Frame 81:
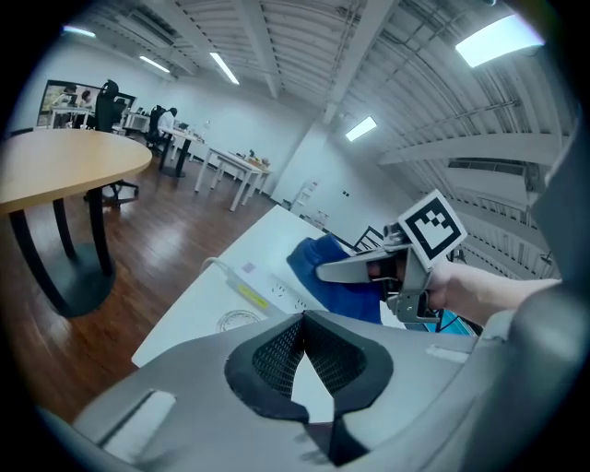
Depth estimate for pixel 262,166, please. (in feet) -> 10.8 ft
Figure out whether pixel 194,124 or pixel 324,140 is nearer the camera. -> Pixel 194,124
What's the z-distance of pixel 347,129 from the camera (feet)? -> 10.1 ft
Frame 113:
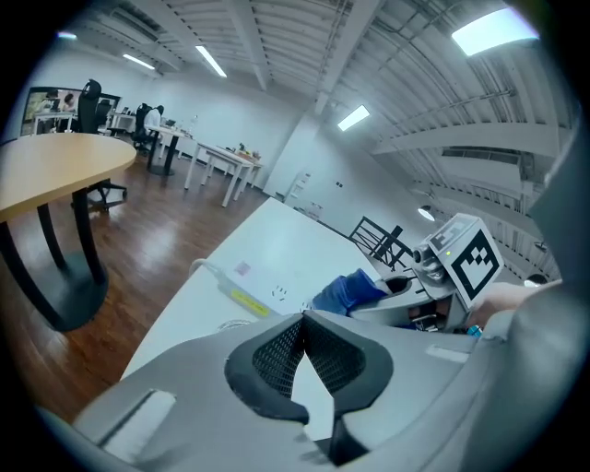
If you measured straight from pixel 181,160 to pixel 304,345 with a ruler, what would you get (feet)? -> 15.7 ft
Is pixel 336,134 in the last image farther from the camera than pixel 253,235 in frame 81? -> Yes
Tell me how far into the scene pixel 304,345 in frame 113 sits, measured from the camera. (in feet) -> 0.3 ft
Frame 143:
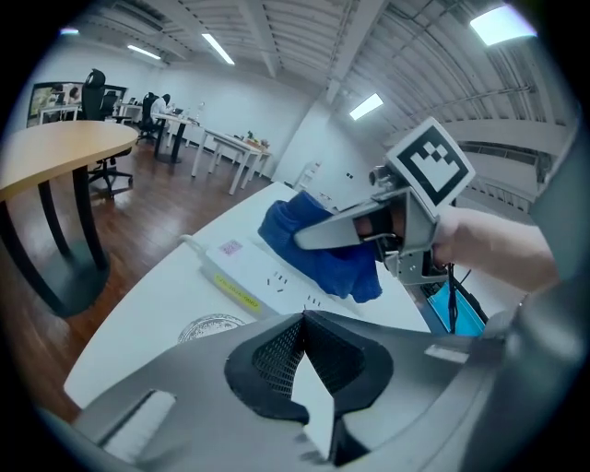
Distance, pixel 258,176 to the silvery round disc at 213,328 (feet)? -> 13.2 ft
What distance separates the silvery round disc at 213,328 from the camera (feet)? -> 0.3 ft
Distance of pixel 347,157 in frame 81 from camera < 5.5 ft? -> No
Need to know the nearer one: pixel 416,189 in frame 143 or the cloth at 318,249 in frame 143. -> Pixel 416,189 in frame 143
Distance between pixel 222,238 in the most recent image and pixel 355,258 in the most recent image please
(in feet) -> 0.6 ft
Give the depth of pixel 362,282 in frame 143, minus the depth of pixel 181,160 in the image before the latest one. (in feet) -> -8.9 ft
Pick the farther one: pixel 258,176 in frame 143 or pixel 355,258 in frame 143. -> Pixel 258,176 in frame 143
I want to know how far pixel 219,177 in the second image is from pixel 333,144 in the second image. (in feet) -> 10.1 ft
